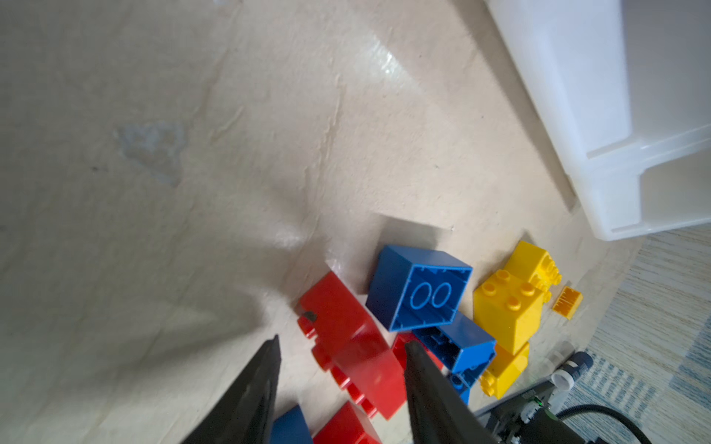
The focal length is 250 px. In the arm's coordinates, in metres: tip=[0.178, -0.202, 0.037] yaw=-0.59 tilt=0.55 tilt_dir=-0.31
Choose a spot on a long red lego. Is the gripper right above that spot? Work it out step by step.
Long red lego: at (351, 350)
Going straight down, the gripper lands at: (339, 358)
Gap right in the picture ≈ 0.005 m
Gap up in the picture ≈ 0.002 m
Picture right, in the arm's axes = (cos(yaw), sin(yaw)) = (cos(-0.59), sin(-0.59)) = (0.831, -0.556)
Picture up, in the arm's axes = (-sin(yaw), cos(yaw)) = (0.556, 0.831)
Move = gap right × picture right + gap up × picture up = 0.005 × (0.831, -0.556) + 0.002 × (0.556, 0.831) = (0.005, -0.001) m
Target = tip + move = (0.178, -0.202) + (0.005, -0.001) = (0.183, -0.203) m
Distance to move = √(0.005² + (-0.001)²) = 0.005 m
Lined up (within 0.02 m)? 0.005 < 0.02, so yes
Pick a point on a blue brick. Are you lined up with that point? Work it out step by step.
Blue brick: at (420, 279)
Going straight down, the gripper lands at: (339, 358)
Gap right in the picture ≈ 0.047 m
Gap up in the picture ≈ 0.014 m
Picture right, in the arm's axes = (cos(yaw), sin(yaw)) = (cos(-0.59), sin(-0.59)) = (0.831, -0.556)
Picture up, in the arm's axes = (-sin(yaw), cos(yaw)) = (0.556, 0.831)
Move = gap right × picture right + gap up × picture up = 0.047 × (0.831, -0.556) + 0.014 × (0.556, 0.831) = (0.047, -0.014) m
Target = tip + move = (0.178, -0.202) + (0.047, -0.014) = (0.225, -0.216) m
Distance to move = √(0.047² + (-0.014)²) = 0.049 m
Lined up (within 0.02 m)? 0.049 ≥ 0.02, so no
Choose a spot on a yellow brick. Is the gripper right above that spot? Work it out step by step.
Yellow brick: at (507, 298)
Going straight down, the gripper lands at: (339, 358)
Gap right in the picture ≈ 0.137 m
Gap up in the picture ≈ -0.028 m, ignoring height (the point only appears above the landing spot because of the viewpoint)
Picture right, in the arm's axes = (cos(yaw), sin(yaw)) = (cos(-0.59), sin(-0.59)) = (0.831, -0.556)
Picture up, in the arm's axes = (-sin(yaw), cos(yaw)) = (0.556, 0.831)
Move = gap right × picture right + gap up × picture up = 0.137 × (0.831, -0.556) + (-0.028) × (0.556, 0.831) = (0.098, -0.099) m
Target = tip + move = (0.178, -0.202) + (0.098, -0.099) = (0.276, -0.301) m
Distance to move = √(0.098² + (-0.099)²) = 0.139 m
Lined up (within 0.02 m)? 0.139 ≥ 0.02, so no
